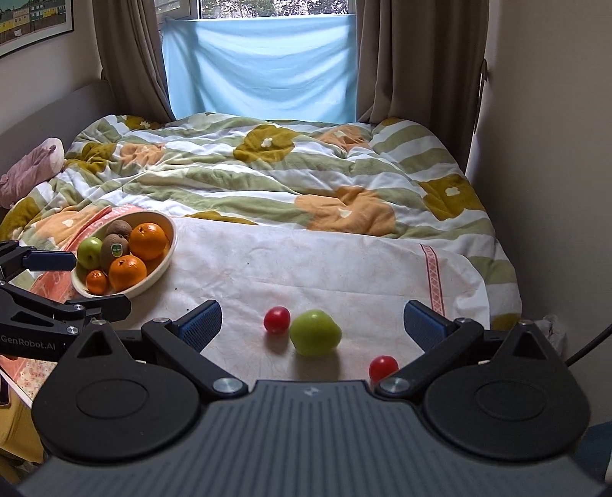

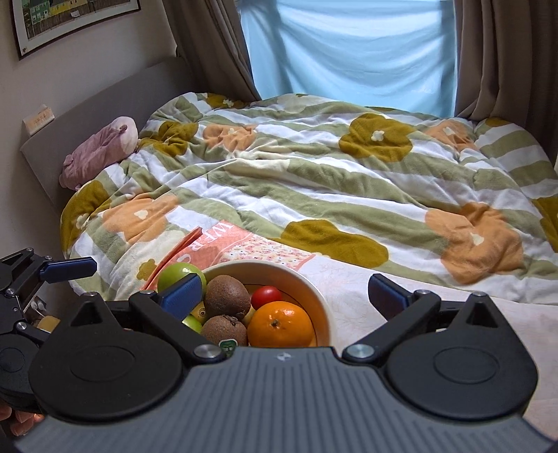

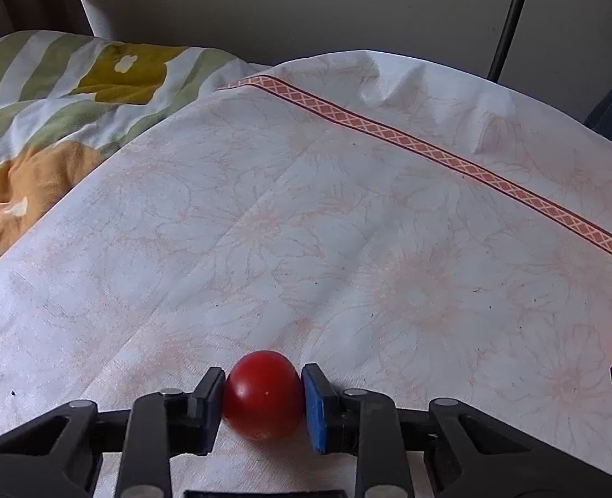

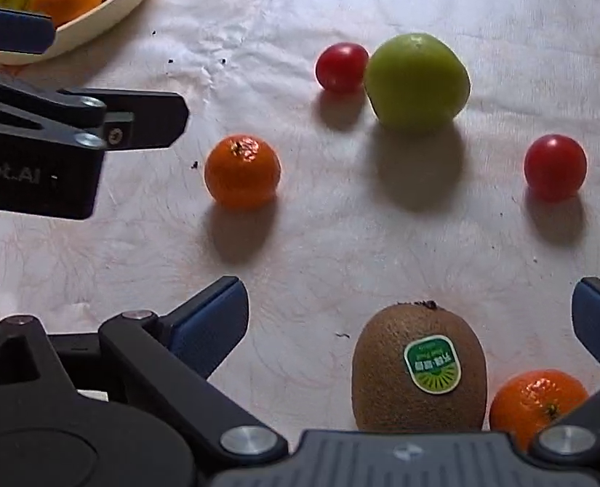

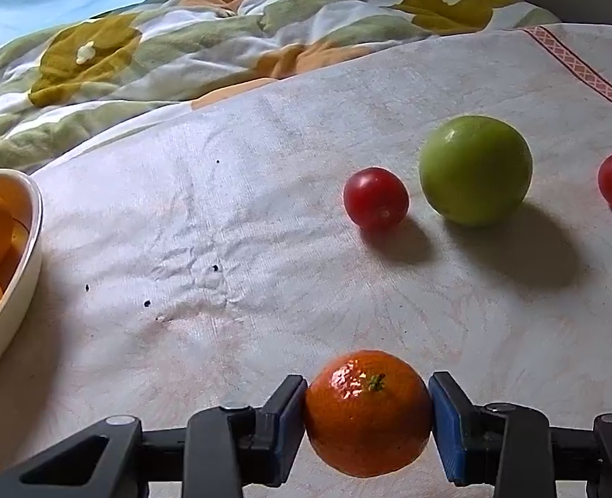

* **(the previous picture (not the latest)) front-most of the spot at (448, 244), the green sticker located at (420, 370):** The green sticker located at (420, 370).
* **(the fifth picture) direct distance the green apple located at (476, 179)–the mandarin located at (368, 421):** 0.136 m.
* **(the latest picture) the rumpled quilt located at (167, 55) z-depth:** 0.832 m.
